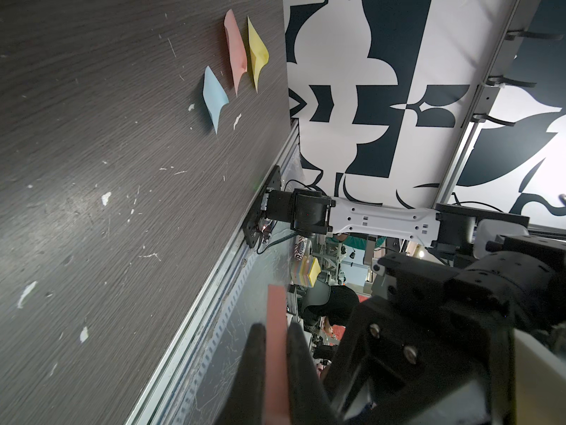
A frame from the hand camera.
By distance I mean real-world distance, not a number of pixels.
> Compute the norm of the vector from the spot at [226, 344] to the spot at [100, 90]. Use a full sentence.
The estimated distance from the spot at [100, 90] to the spot at [226, 344] is 0.423 metres.
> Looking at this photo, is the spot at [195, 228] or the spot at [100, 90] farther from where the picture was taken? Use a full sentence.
Comparing how far the spot at [195, 228] and the spot at [100, 90] are from the camera, the farther is the spot at [195, 228].
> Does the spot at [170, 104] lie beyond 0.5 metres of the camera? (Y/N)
N.
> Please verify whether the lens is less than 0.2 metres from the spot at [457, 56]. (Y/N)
N.
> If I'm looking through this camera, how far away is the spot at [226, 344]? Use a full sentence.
The camera is separated from the spot at [226, 344] by 0.447 metres.
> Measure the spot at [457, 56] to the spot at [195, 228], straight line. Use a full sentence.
In the real scene, the spot at [457, 56] and the spot at [195, 228] are separated by 0.641 metres, point to point.
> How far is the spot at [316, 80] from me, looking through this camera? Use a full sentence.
The range from the camera to the spot at [316, 80] is 0.639 metres.
